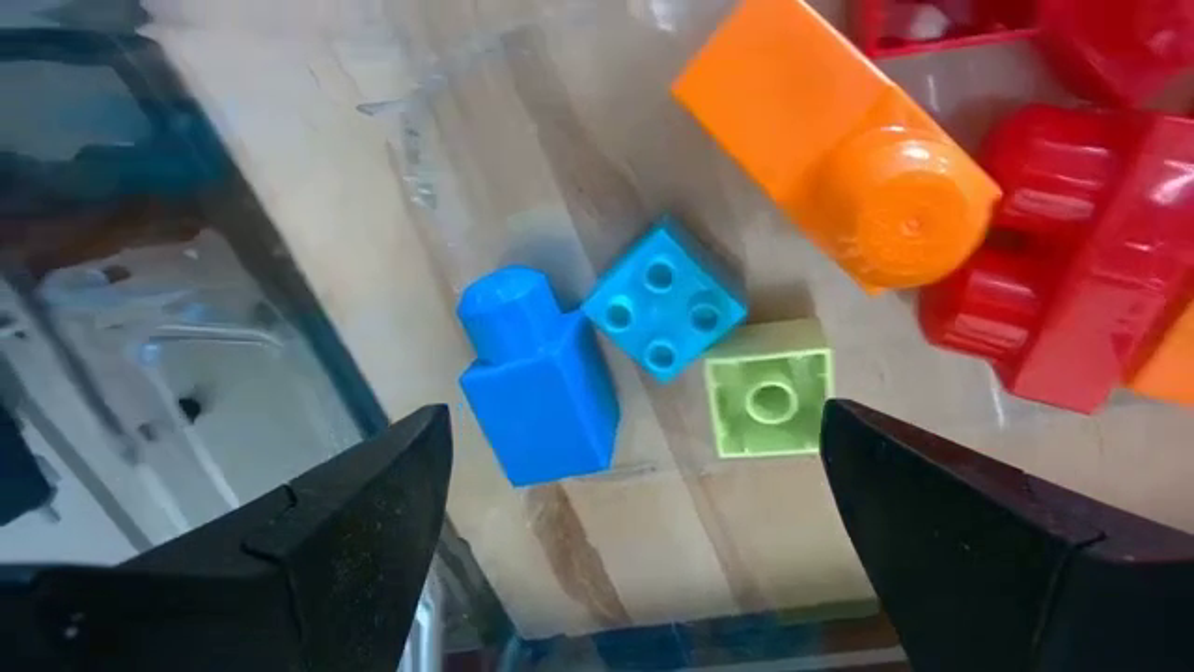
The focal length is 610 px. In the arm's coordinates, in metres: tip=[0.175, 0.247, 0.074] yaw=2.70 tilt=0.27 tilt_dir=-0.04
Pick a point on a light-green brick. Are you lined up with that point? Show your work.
Light-green brick: pixel (769, 396)
Going straight down, the gripper lands at: (689, 310)
Offset right in the image ≈ 0.023 m
Offset up in the image ≈ -0.025 m
Image right, in the arm's axes = (cos(yaw), sin(yaw)) = (cos(2.70), sin(2.70)) = (-0.904, 0.427)
Image up, in the arm's axes = (-sin(yaw), cos(yaw)) = (-0.427, -0.904)
Move = offset right × image right + offset up × image up = 0.023 × (-0.904, 0.427) + (-0.025) × (-0.427, -0.904) = (-0.010, 0.032) m
New position = tip + move = (0.175, 0.247) + (-0.010, 0.032) = (0.165, 0.279) m
Length of the move = √((-0.010)² + 0.032²) = 0.034 m
Lined up (within 0.02 m)? 0.034 ≥ 0.02, so no
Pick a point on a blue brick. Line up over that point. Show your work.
Blue brick: pixel (538, 379)
Going straight down, the gripper lands at: (689, 310)
Offset right in the image ≈ -0.038 m
Offset up in the image ≈ -0.019 m
Image right, in the arm's axes = (cos(yaw), sin(yaw)) = (cos(2.70), sin(2.70)) = (-0.904, 0.427)
Image up, in the arm's axes = (-sin(yaw), cos(yaw)) = (-0.427, -0.904)
Move = offset right × image right + offset up × image up = -0.038 × (-0.904, 0.427) + (-0.019) × (-0.427, -0.904) = (0.042, 0.001) m
New position = tip + move = (0.175, 0.247) + (0.042, 0.001) = (0.217, 0.248) m
Length of the move = √(0.042² + 0.001²) = 0.042 m
Lined up already (within 0.02 m)? 0.042 ≥ 0.02, so no
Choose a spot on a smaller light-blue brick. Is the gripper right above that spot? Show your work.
Smaller light-blue brick: pixel (663, 301)
Going straight down, the gripper lands at: (689, 310)
Offset right in the image ≈ -0.008 m
Offset up in the image ≈ 0.002 m
Image right, in the arm's axes = (cos(yaw), sin(yaw)) = (cos(2.70), sin(2.70)) = (-0.904, 0.427)
Image up, in the arm's axes = (-sin(yaw), cos(yaw)) = (-0.427, -0.904)
Move = offset right × image right + offset up × image up = -0.008 × (-0.904, 0.427) + 0.002 × (-0.427, -0.904) = (0.006, -0.005) m
New position = tip + move = (0.175, 0.247) + (0.006, -0.005) = (0.181, 0.242) m
Length of the move = √(0.006² + (-0.005)²) = 0.008 m
Lined up (within 0.02 m)? 0.008 < 0.02, so yes
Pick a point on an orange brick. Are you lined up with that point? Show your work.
Orange brick: pixel (840, 139)
Going straight down, the gripper lands at: (689, 310)
Offset right in the image ≈ 0.027 m
Offset up in the image ≈ 0.047 m
Image right, in the arm's axes = (cos(yaw), sin(yaw)) = (cos(2.70), sin(2.70)) = (-0.904, 0.427)
Image up, in the arm's axes = (-sin(yaw), cos(yaw)) = (-0.427, -0.904)
Move = offset right × image right + offset up × image up = 0.027 × (-0.904, 0.427) + 0.047 × (-0.427, -0.904) = (-0.044, -0.031) m
New position = tip + move = (0.175, 0.247) + (-0.044, -0.031) = (0.131, 0.216) m
Length of the move = √((-0.044)² + (-0.031)²) = 0.054 m
Lined up (within 0.02 m)? 0.054 ≥ 0.02, so no
